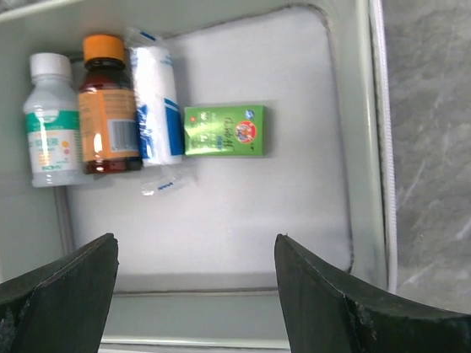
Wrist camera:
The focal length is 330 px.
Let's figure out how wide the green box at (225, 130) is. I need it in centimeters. around 3.4 cm
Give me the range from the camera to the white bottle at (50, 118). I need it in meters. around 0.241 m
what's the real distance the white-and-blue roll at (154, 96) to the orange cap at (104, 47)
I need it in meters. around 0.052 m
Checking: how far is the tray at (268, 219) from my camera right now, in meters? around 0.248 m
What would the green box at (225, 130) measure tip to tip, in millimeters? around 57 mm
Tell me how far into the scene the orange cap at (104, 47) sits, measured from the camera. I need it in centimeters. around 23.5 cm
